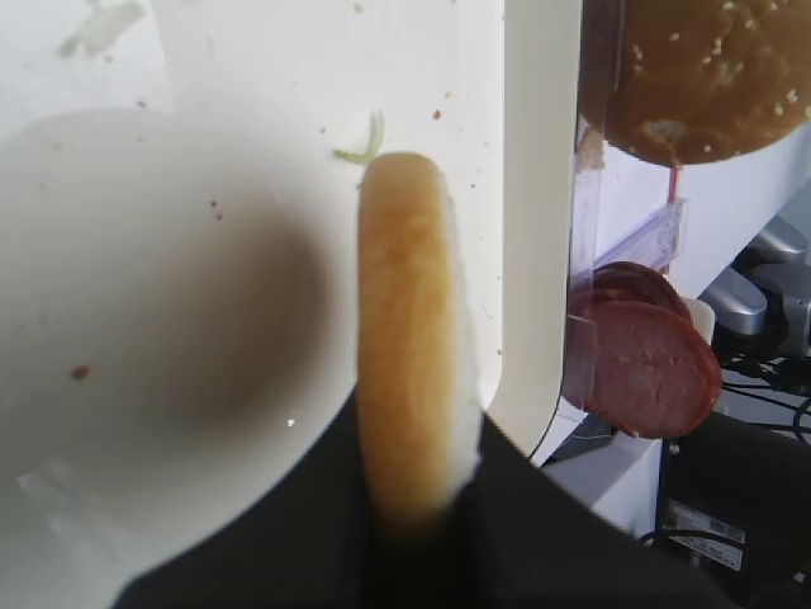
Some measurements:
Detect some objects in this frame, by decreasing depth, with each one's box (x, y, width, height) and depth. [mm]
- salami slice: [593, 261, 99, 61]; 268 mm
- salami slice: [587, 301, 134, 137]; 249 mm
- seeded burger bun: [580, 0, 231, 166]; 199 mm
- green onion piece: [333, 112, 52, 54]; 173 mm
- white tray: [0, 0, 579, 609]; 141 mm

